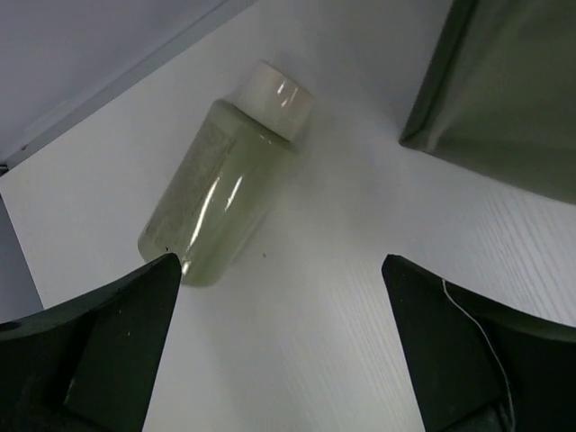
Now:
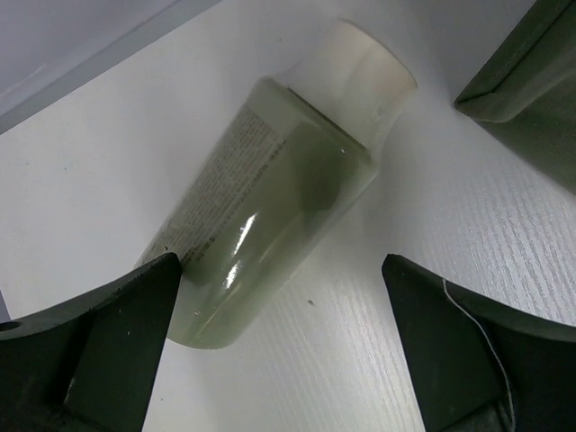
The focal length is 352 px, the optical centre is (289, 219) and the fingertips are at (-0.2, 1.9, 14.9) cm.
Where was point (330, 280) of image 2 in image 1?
[279, 238]
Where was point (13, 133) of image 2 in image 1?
[39, 154]
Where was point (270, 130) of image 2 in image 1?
[225, 134]
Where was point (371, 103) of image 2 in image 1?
[286, 112]
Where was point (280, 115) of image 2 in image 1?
[229, 123]
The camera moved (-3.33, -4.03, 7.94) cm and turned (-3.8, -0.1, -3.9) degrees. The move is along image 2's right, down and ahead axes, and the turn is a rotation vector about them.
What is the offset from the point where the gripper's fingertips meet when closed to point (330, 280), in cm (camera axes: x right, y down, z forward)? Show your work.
Same point in image 1: (279, 238)
Lens distortion: small
With the camera's turn undone = (279, 238) rotated by (3.8, 0.1, 3.9) degrees = (279, 214)
Parallax in y = 214 - 280 = -66 px
Pixels from centre = 214 - 219 = -5 px
Depth = (focal length · move down - pixels from centre · move ahead) / parallax = (352 · (-4.03) - (-5) · 7.94) / (-66) = (-1418.56 - (-39.7)) / (-66) = -1378.86 / (-66) = 20.9 cm
Right of the camera = (x - centre x) · depth / focal length = (330 - 289) · 20.9 / 352 = 2.4 cm
Down from the camera = (y - centre y) · depth / focal length = (280 - 219) · 20.9 / 352 = 3.6 cm
Offset = (right, down, depth) - fingertips = (2.4, 3.6, 20.9) - (-0.2, 1.9, 14.9) = (2.6, 1.7, 6.0) cm
If I closed now, would that point be between the fingertips? no
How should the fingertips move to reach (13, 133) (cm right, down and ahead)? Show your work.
Same point in image 1: (39, 154)
Lens distortion: small
With the camera's turn undone = (39, 154) rotated by (3.8, 0.1, 3.9) degrees = (42, 112)
Parallax in x = 42 - 13 = 29 px
Pixels from centre = 42 - 289 = -247 px
Depth = (focal length · move right - pixels from centre · move ahead) / parallax = (352 · (-3.33) - (-247) · 7.94) / 29 = (-1172.16 - (-1961.18)) / 29 = 789.02 / 29 = 27.2 cm
Right of the camera ≈ -21.7 cm
Down from the camera ≈ -6.7 cm
Offset = (right, down, depth) - fingertips = (-21.7, -6.7, 27.2) - (-0.2, 1.9, 14.9) = (-21.5, -8.6, 12.3) cm
If I closed now, would that point be between the fingertips? no
